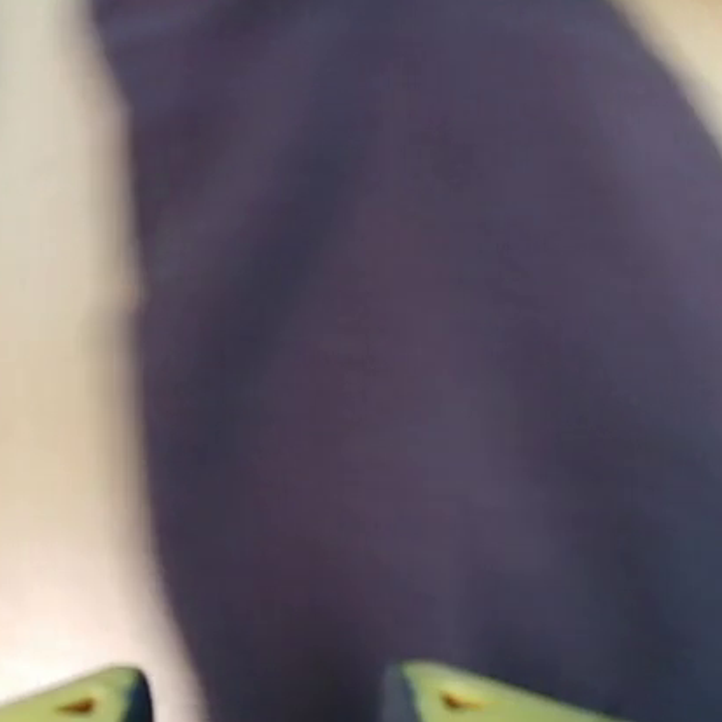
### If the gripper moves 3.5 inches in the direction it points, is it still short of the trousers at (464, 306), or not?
Yes

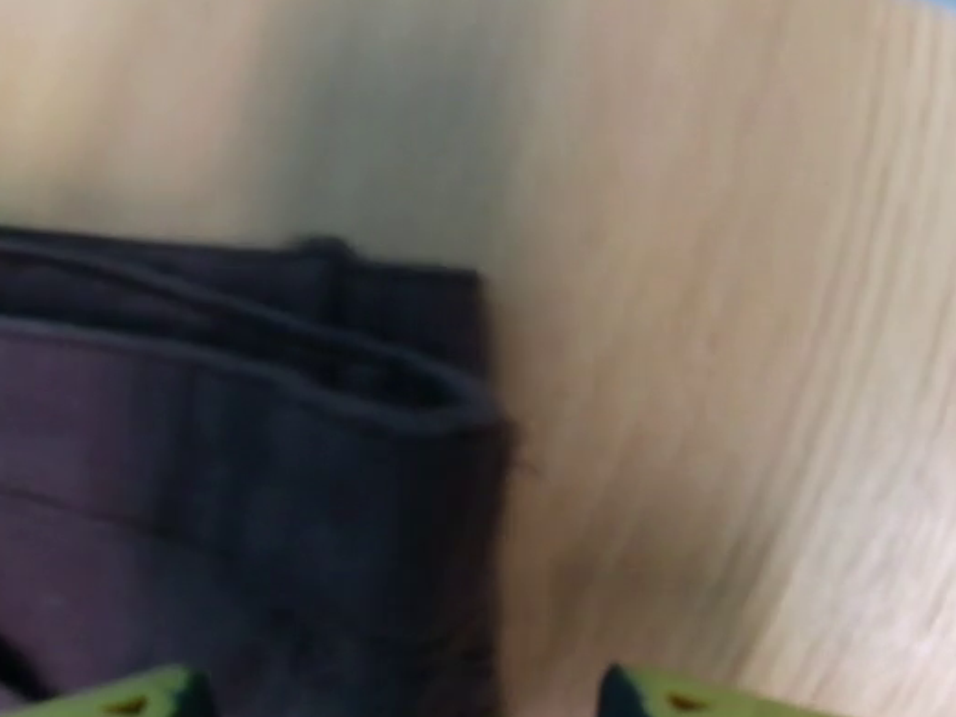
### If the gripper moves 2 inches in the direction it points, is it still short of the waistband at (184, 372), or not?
No

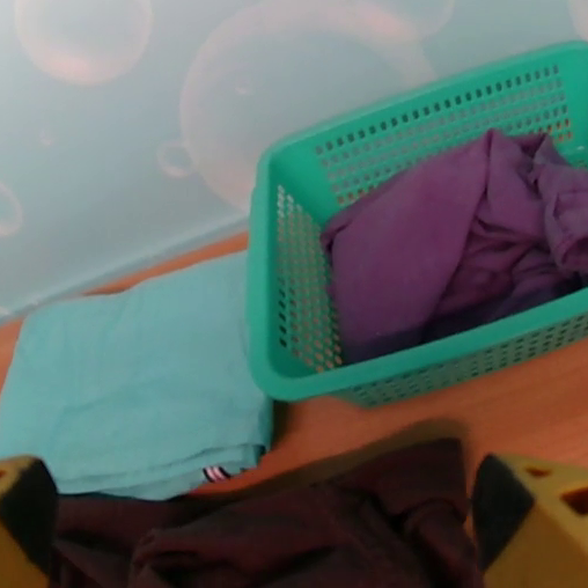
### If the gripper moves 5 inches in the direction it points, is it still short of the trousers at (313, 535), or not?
No

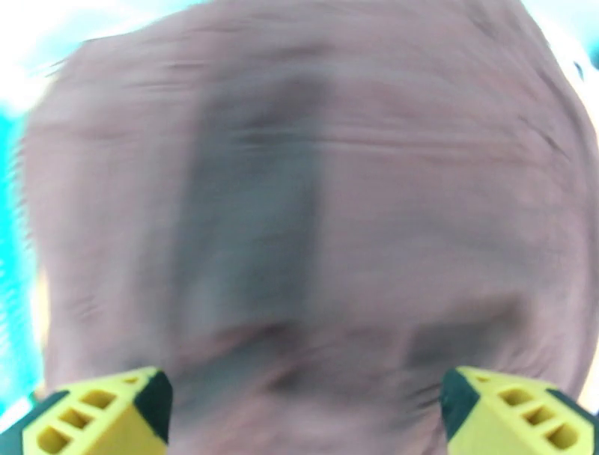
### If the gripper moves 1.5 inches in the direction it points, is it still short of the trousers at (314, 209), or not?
Yes

